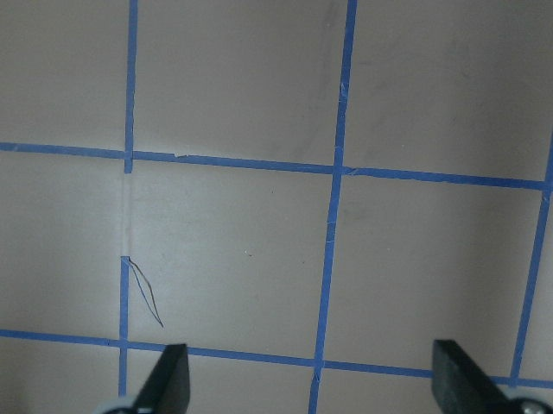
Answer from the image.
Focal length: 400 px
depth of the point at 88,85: 46.5 centimetres.
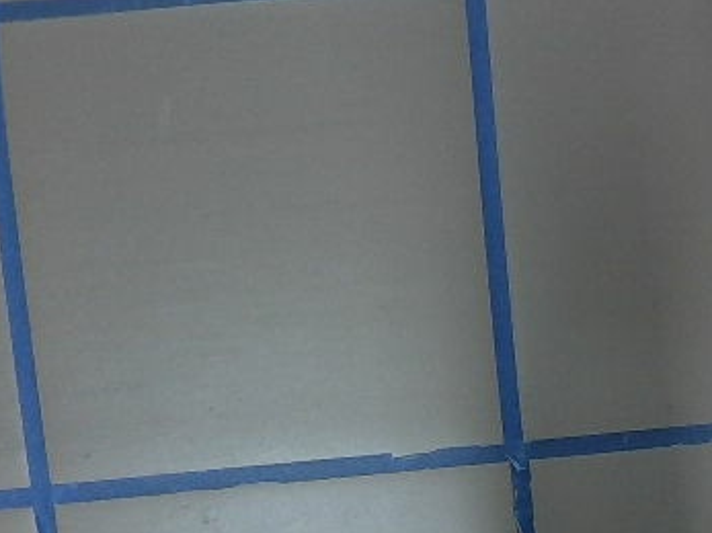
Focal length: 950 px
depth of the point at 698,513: 45.8 centimetres.
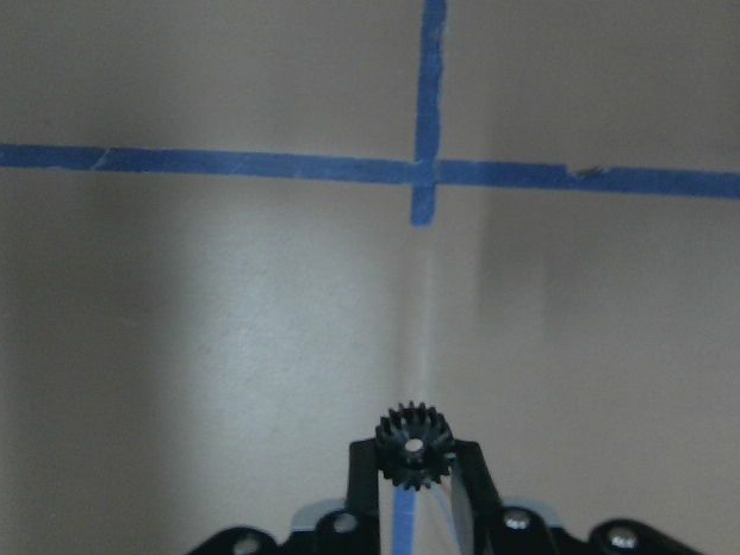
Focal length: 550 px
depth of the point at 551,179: 21.7 centimetres.
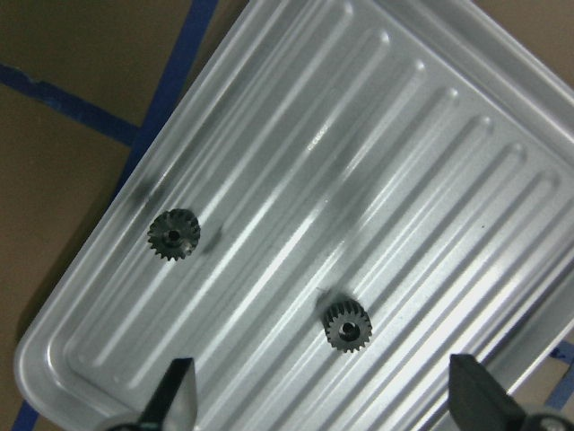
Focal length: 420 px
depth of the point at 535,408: 20.8 centimetres.
